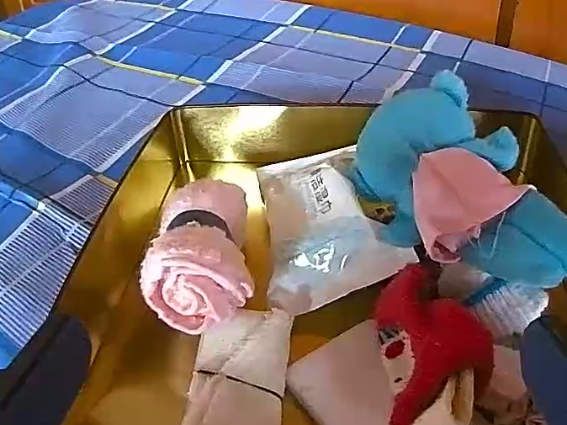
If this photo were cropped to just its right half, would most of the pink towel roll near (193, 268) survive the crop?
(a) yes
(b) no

b

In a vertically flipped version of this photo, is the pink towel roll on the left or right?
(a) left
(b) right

a

